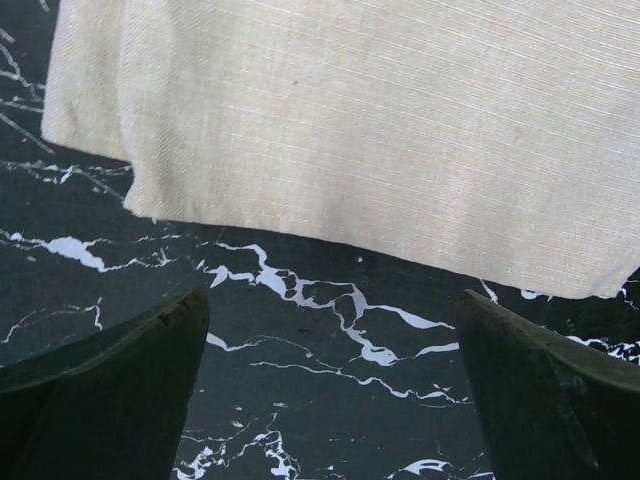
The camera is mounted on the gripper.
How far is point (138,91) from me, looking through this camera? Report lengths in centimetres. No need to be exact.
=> 17
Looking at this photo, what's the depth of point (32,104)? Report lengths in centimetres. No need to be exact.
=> 19
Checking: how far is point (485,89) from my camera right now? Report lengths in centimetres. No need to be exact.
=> 18
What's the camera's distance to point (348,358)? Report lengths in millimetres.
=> 235
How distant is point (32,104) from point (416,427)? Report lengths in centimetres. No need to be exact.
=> 26
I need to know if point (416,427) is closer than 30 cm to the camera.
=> Yes
